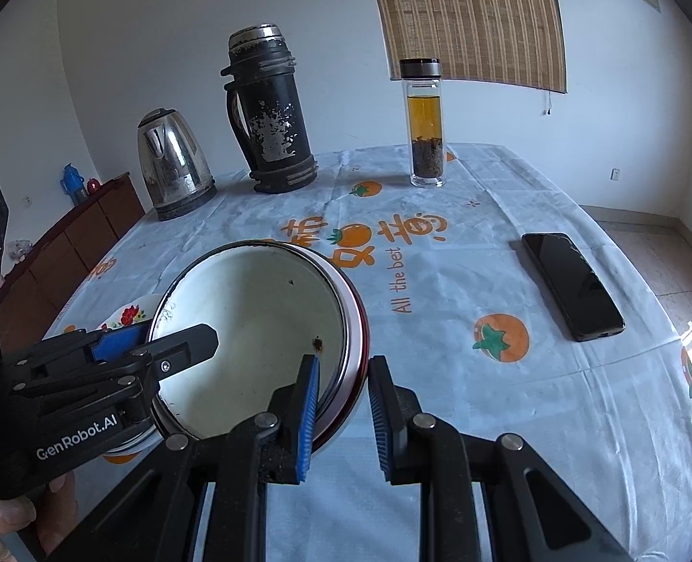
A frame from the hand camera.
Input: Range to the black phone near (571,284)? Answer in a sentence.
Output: The estimated depth of the black phone near (571,284) from the camera is 24.5 centimeters.
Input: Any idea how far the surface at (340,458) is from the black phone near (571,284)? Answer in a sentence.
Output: The direct distance between the surface at (340,458) and the black phone near (571,284) works out to 28.0 centimeters.
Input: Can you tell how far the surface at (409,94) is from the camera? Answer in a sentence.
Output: The surface at (409,94) has a depth from the camera of 38.4 centimeters.
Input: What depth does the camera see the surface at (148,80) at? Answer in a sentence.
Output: Measured from the camera, the surface at (148,80) is 134.6 centimeters away.
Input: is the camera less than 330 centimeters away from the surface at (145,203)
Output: Yep
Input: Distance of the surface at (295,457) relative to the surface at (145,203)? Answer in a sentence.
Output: The real-world distance between the surface at (145,203) and the surface at (295,457) is approximately 271.9 centimeters.
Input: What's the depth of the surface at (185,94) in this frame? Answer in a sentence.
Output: The surface at (185,94) lies at roughly 145.4 centimeters from the camera.
